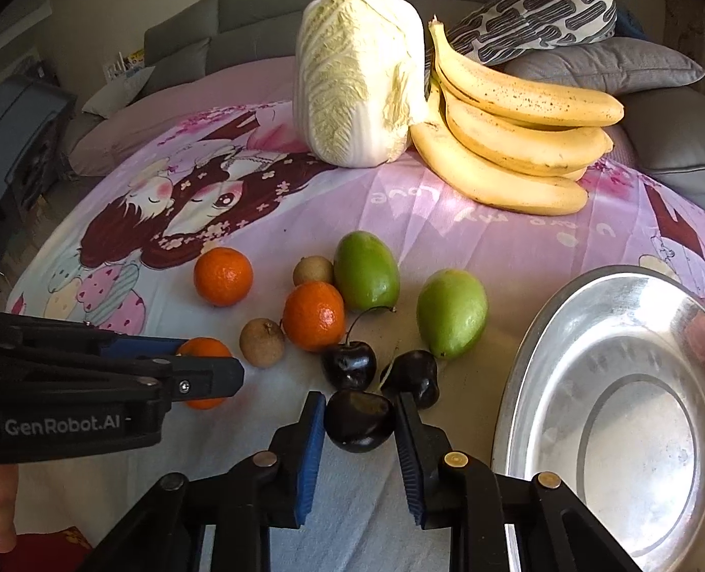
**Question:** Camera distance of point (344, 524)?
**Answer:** Approximately 0.108 m.

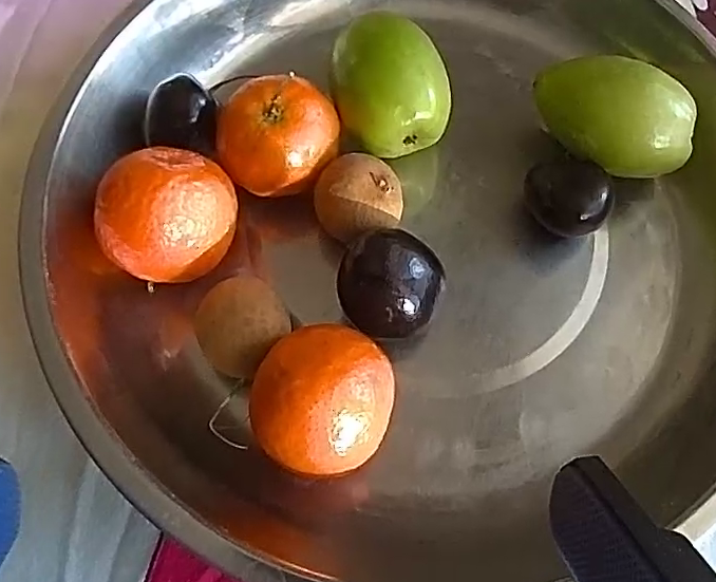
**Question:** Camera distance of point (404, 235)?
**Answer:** Approximately 0.170 m.

